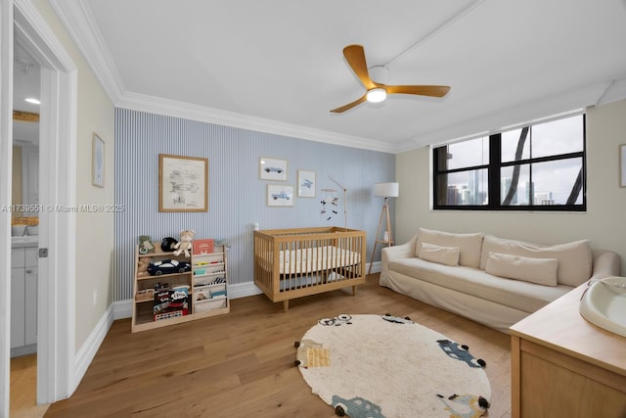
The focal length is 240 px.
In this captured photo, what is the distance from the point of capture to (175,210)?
2.79 m

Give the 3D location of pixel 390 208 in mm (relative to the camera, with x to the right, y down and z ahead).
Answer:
(1463, -18, 4562)

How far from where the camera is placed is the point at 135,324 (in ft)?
7.50

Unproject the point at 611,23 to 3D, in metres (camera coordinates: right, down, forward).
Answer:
(1.94, -1.20, 1.57)

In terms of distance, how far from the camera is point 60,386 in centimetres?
147

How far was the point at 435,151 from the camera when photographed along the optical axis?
4.05m

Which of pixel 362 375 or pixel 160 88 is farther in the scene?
pixel 160 88

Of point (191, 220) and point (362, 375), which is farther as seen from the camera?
point (191, 220)

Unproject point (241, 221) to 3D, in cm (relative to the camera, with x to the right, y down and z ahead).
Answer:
(-94, 17, 317)

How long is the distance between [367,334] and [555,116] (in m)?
3.13

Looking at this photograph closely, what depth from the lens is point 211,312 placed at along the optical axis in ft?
8.55

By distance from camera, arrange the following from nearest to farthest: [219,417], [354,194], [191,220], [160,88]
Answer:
[219,417] → [160,88] → [191,220] → [354,194]

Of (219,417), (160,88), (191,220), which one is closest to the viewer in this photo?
(219,417)

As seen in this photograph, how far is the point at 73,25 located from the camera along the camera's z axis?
1.47 meters

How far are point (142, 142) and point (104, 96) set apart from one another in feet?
1.79

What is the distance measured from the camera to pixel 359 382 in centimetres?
163

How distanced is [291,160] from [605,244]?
3.56 m

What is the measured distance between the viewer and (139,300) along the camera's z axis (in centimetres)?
235

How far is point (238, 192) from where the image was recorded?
3.14 metres

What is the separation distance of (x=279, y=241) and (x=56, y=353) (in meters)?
1.75

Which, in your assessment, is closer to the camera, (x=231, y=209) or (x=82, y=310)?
(x=82, y=310)

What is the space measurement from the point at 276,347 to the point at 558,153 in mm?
3703

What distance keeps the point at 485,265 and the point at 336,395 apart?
97.7 inches
